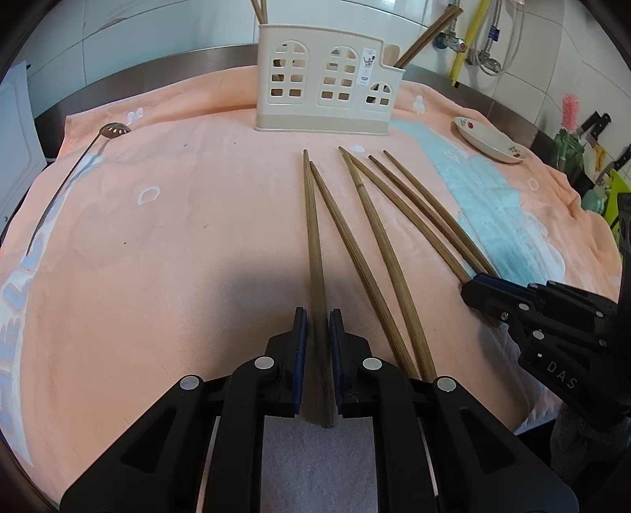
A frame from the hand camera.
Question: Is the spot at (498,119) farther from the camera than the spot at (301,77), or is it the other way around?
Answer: The spot at (498,119).

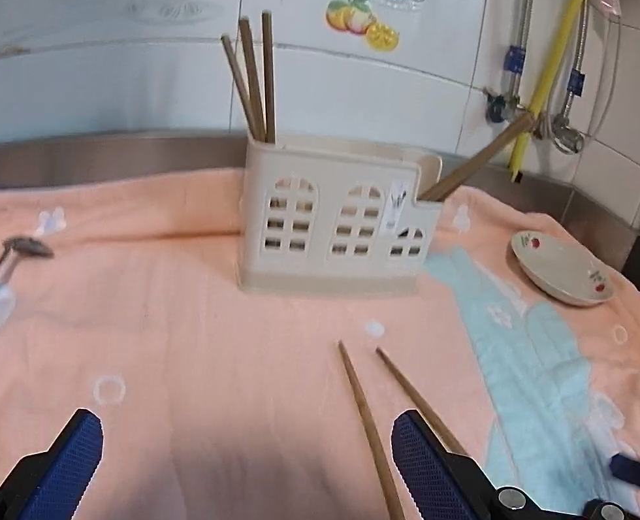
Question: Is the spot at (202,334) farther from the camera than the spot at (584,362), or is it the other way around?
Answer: The spot at (584,362).

